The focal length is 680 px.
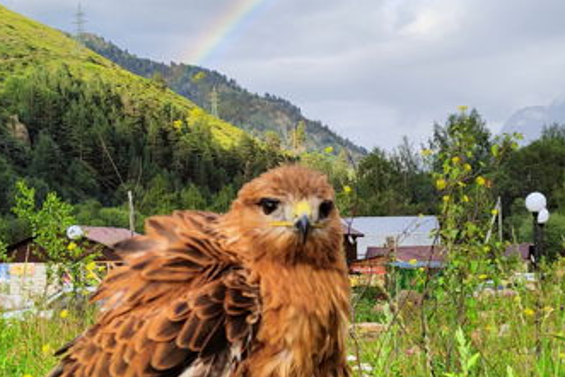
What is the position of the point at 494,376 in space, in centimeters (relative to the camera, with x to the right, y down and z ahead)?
(119, 106, 372)

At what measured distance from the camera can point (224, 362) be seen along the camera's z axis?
6.50ft

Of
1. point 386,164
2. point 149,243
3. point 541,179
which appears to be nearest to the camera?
point 149,243

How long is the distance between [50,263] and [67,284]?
0.33 m

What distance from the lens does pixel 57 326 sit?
6434mm

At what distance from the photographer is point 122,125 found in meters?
58.8

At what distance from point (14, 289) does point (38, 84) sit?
7567 cm

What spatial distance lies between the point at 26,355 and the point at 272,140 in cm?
262

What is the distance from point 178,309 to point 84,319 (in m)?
4.85

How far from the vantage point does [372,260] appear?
17.0 ft

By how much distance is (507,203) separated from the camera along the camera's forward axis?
65.1m

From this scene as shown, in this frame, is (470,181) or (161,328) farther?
(470,181)

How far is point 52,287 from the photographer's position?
828cm

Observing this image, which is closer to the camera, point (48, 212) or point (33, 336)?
point (33, 336)

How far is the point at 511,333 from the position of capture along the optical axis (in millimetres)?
4578

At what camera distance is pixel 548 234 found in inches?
1167

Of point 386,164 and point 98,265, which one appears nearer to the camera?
point 98,265

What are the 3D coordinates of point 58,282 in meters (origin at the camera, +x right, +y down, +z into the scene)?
(-2.58, 1.09, 8.00)

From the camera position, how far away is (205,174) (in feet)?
124

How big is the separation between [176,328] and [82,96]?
80802 millimetres

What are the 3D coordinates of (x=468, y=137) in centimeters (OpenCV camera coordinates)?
(181, -50, 654)

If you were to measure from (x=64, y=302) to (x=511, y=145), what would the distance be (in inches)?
201

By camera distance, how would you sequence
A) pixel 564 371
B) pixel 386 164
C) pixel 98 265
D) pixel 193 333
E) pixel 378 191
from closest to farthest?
pixel 193 333 < pixel 564 371 < pixel 98 265 < pixel 378 191 < pixel 386 164
